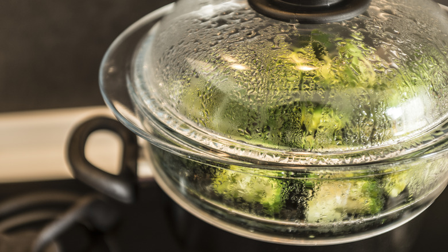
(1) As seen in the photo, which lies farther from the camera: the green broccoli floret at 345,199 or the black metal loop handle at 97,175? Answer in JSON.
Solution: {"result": "black metal loop handle"}
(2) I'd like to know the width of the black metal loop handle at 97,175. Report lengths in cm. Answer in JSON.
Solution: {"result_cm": 5}
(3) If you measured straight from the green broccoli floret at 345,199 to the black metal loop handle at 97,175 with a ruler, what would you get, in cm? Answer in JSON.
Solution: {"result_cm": 18}
